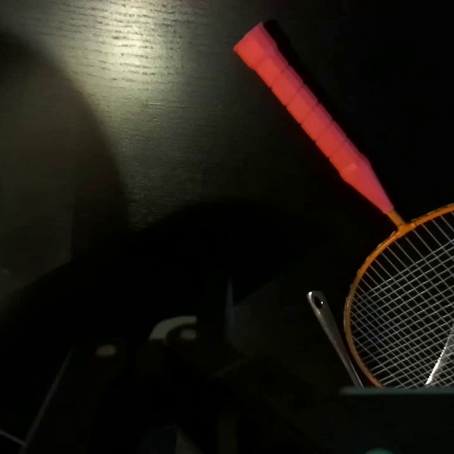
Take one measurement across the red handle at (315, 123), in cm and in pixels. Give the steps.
Real span ≈ 20.5 cm
Opposite edges: (246, 34), (384, 212)
Apparent span = √((384 − 246)² + (212 − 34)²) = 225 px
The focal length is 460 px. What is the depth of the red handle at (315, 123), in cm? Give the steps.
Distance from the camera = focal length × real span ÷ apparent span = 460 × 20.5 ÷ 225 = 41.9 cm
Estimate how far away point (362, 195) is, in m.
0.456
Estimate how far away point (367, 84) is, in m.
0.405
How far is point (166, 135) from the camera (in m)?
0.461
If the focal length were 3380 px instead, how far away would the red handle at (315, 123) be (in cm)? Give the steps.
Distance from the camera = focal length × real span ÷ apparent span = 3380 × 20.5 ÷ 225 = 308.0 cm
